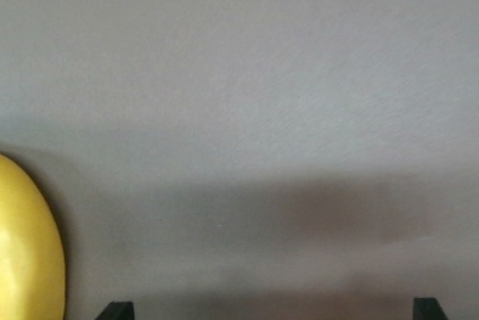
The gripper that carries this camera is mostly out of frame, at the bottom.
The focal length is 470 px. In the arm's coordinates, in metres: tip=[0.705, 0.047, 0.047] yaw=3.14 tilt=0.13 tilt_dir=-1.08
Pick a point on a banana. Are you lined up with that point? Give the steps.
Banana: pixel (4, 242)
Where the gripper would land: (292, 267)
Offset right in the image ≈ -0.123 m
Offset up in the image ≈ 0.018 m
Image right, in the arm's axes = (cos(yaw), sin(yaw)) = (cos(3.14), sin(3.14)) = (-1.000, 0.002)
Image up, in the arm's axes = (-sin(yaw), cos(yaw)) = (-0.002, -1.000)
Move = offset right × image right + offset up × image up = -0.123 × (-1.000, 0.002) + 0.018 × (-0.002, -1.000) = (0.123, -0.018) m
Target = tip + move = (0.705, 0.047) + (0.123, -0.018) = (0.828, 0.029) m
Length of the move = √(0.123² + (-0.018)²) = 0.124 m
Lined up (within 0.02 m)? 0.124 ≥ 0.02, so no
